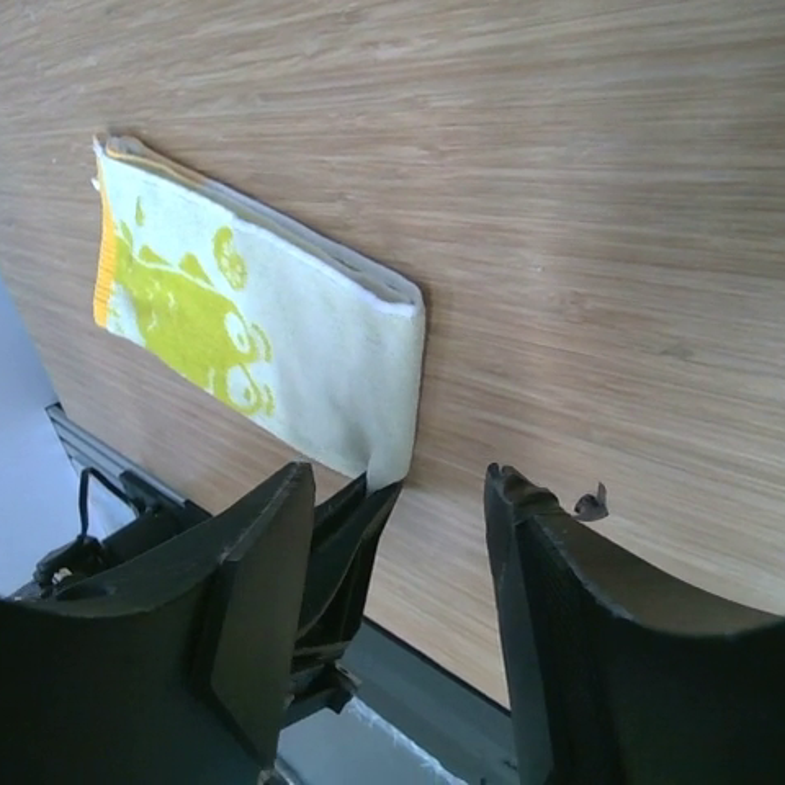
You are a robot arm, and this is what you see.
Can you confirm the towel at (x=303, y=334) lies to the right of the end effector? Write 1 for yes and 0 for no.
0
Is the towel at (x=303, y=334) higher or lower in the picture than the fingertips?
higher
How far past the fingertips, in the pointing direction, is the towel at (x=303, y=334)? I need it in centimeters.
12.8
